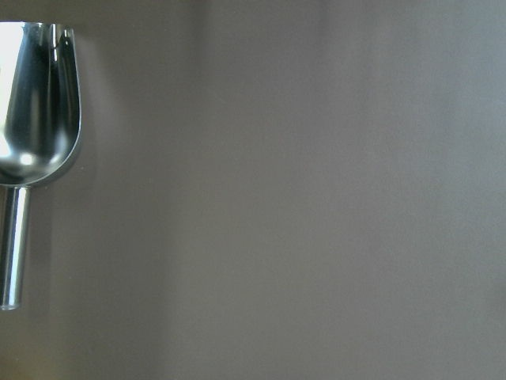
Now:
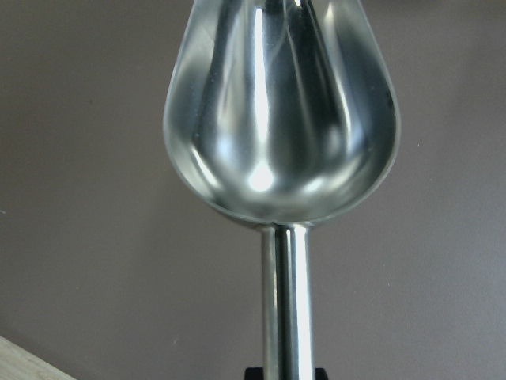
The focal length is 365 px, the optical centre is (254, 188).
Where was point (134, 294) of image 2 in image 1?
out of view
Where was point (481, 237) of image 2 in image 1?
[110, 120]
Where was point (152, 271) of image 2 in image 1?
out of view
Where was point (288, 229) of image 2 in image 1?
moved
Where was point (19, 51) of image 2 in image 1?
out of view
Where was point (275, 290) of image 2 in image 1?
moved
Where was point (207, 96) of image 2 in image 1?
out of view
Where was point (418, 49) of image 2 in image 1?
out of view
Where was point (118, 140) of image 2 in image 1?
out of view
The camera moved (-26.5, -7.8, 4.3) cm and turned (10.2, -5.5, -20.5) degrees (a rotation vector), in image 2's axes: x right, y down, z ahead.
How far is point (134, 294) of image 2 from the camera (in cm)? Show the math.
Same point in image 1: out of view, so can't triangulate
Depth ≈ 30.7 cm
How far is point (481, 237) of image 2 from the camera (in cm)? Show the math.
Same point in image 1: (110, 120)
Lens distortion: small
Corrected for the turn = (110, 120) rotated by (-10.2, 5.5, 20.5) degrees = (171, 148)
Shift in x = 171 − 481 = -310 px
Pixels from centre = 171 − 254 = -83 px
Depth = (focal length × move right − pixels from centre × move ahead) / shift = (365 × (-26.5) − (-83) × 4.3) / (-310) = (-9672.5 − (-356.9)) / (-310) = -9315.6 / (-310) = 30.1 cm
